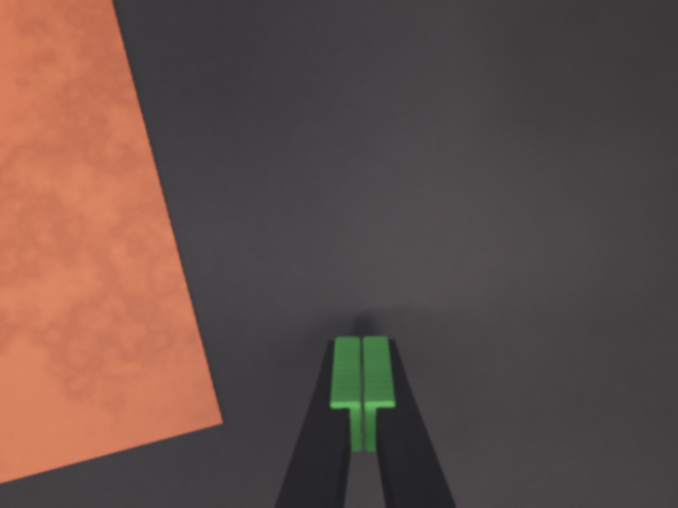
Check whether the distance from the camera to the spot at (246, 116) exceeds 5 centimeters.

yes

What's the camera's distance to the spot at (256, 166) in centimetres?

12.1 centimeters

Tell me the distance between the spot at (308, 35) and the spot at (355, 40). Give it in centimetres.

1.5 centimeters

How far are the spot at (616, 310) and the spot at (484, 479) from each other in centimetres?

7.4 centimeters

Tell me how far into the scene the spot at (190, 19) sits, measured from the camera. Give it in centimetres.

12.0 centimeters

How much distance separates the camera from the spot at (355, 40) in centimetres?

12.1 centimeters

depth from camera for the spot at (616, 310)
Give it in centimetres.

12.3 centimeters

